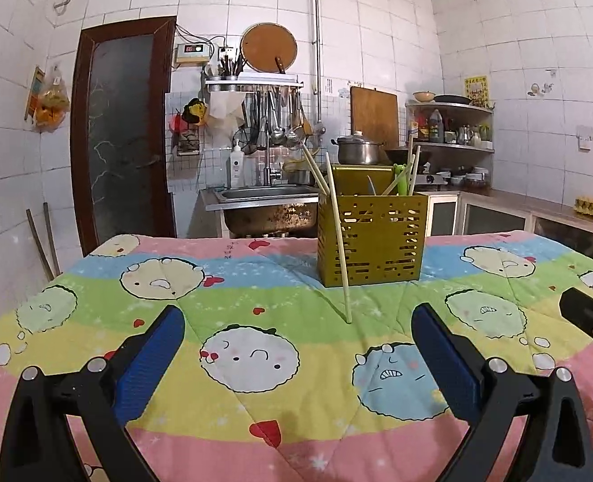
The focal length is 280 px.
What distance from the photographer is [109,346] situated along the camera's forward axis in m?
0.22

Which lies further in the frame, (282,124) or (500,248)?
(282,124)

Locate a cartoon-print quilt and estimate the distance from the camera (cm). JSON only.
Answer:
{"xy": [252, 393], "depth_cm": 20.0}

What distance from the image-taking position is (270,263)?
44.9cm

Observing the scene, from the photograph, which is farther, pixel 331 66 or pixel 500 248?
pixel 331 66

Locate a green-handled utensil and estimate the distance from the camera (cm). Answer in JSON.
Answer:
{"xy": [402, 188], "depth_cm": 41.4}

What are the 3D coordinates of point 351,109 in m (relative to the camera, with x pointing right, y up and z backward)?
(0.384, 0.917, -1.757)

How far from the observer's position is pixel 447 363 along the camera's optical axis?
76 millimetres

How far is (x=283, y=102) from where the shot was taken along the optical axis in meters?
1.55

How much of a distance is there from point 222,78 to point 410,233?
1.44m

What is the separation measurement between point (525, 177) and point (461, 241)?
5.712 ft

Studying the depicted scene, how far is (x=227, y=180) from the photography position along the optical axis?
158.4 centimetres

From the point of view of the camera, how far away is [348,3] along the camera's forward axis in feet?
4.96

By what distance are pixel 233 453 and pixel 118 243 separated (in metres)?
0.52

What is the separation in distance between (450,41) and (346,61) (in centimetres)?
122.8

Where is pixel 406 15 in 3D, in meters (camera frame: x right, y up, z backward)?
(0.991, 1.992, -1.711)

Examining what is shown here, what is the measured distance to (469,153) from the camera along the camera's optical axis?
1.95m

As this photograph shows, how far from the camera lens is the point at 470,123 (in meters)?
1.79

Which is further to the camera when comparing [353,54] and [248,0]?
[353,54]
